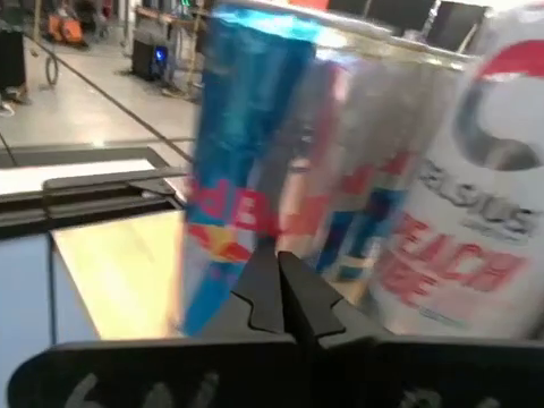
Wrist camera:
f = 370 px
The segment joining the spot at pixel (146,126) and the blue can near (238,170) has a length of 131 in.
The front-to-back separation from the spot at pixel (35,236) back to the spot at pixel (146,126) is 108 in.
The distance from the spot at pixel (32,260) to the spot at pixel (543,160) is 18 in.
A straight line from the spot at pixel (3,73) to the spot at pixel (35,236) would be 131 in long.
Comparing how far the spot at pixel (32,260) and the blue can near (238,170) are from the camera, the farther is the spot at pixel (32,260).
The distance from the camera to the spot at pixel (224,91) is 4 in.
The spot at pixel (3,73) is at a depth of 112 in.
